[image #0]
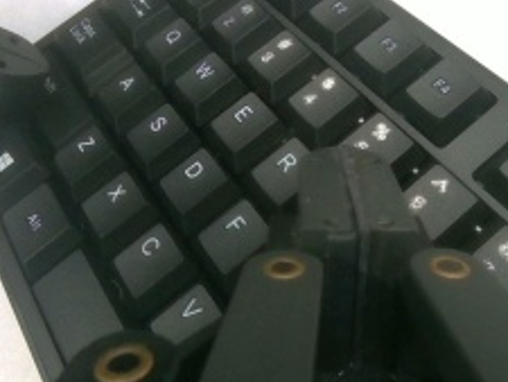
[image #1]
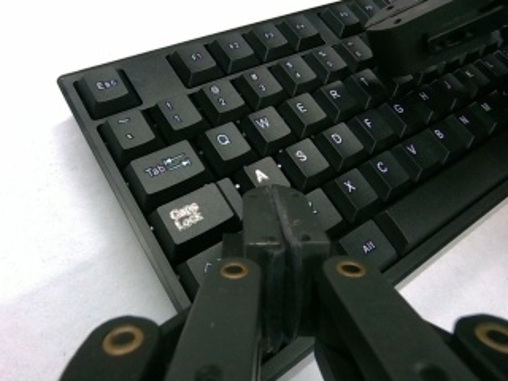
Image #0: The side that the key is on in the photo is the left.
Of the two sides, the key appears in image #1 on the left.
